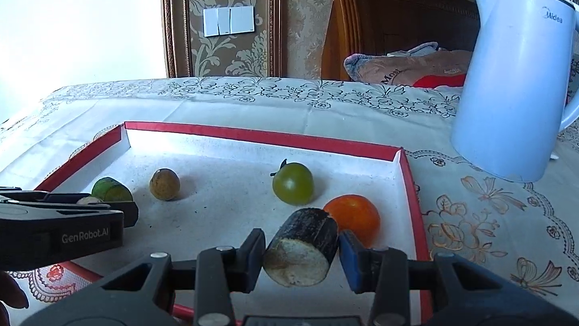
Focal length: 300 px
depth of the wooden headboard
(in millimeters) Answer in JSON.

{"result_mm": 1155}

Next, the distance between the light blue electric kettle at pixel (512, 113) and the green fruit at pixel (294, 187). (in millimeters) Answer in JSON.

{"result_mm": 256}

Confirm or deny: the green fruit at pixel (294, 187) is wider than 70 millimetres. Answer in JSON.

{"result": false}

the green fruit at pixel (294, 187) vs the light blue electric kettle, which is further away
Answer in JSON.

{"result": "light blue electric kettle"}

